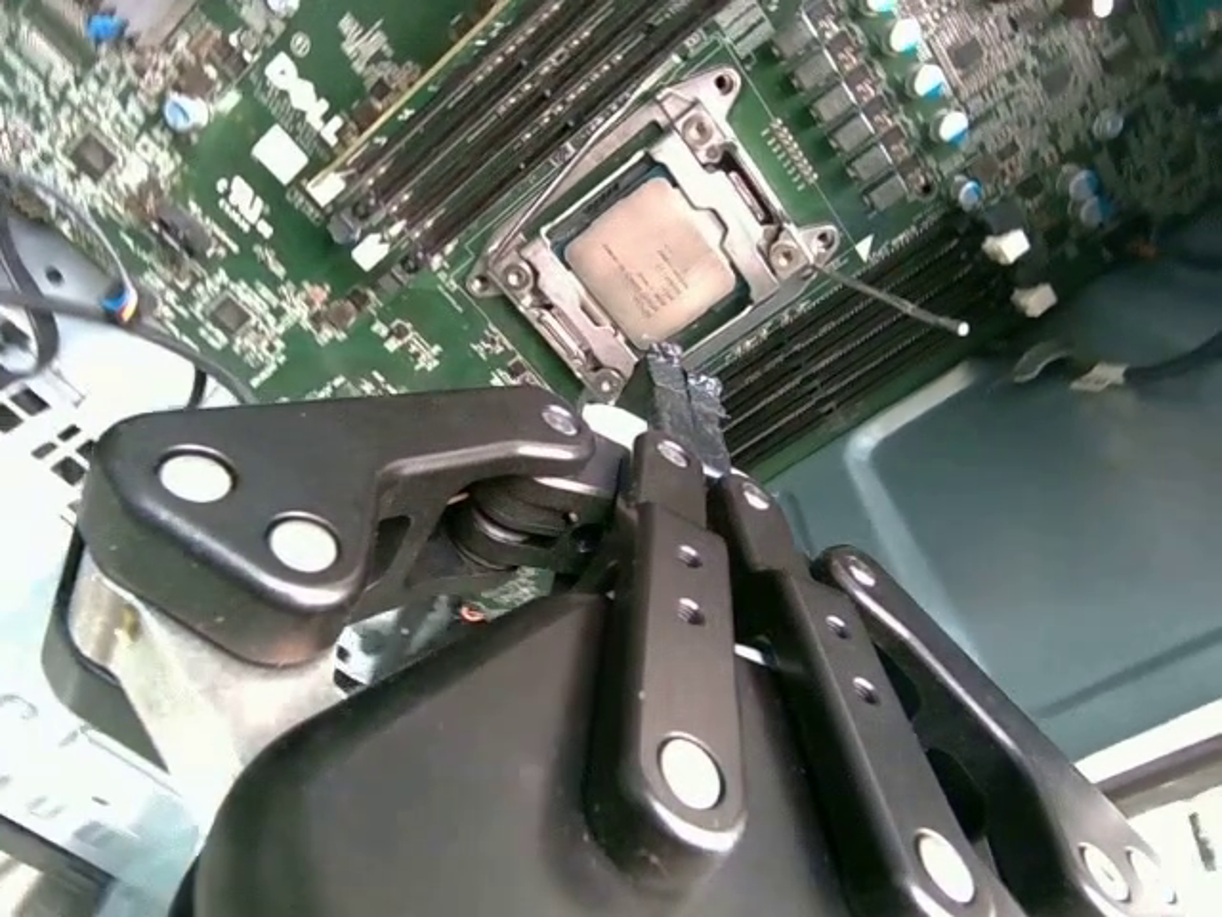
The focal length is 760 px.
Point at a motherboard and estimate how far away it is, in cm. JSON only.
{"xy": [358, 195], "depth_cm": 22.3}
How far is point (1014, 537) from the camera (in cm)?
19.3
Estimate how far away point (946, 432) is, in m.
0.240
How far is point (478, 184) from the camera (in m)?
0.227
